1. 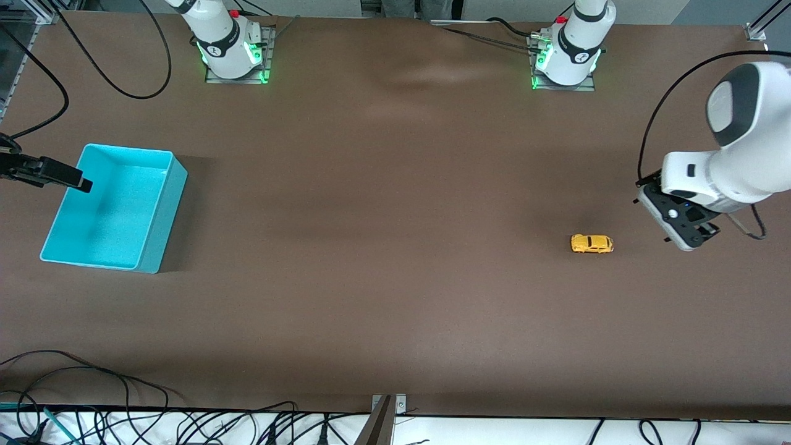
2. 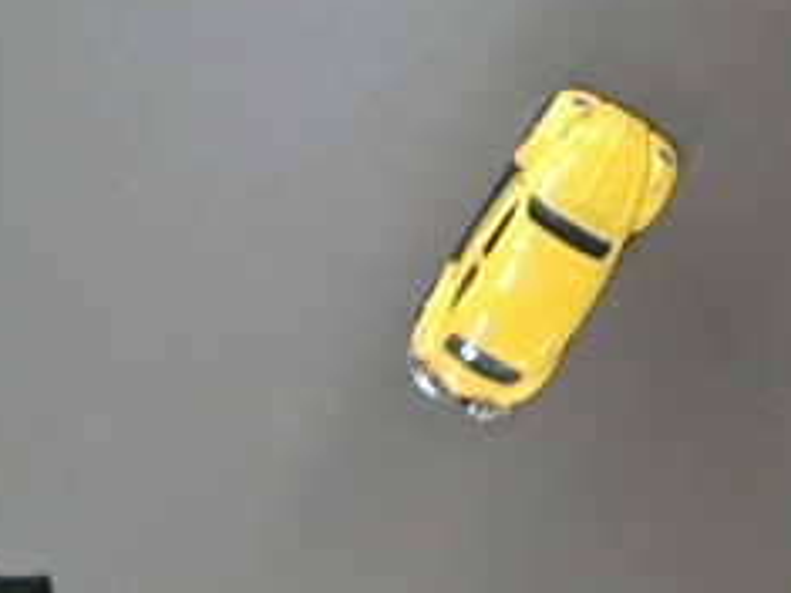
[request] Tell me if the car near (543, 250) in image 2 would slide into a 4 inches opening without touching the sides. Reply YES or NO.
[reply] YES
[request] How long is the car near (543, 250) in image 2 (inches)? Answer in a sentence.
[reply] My estimate is 4.2 inches.
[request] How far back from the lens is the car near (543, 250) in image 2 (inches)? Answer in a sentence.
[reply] I'd estimate 15.8 inches.
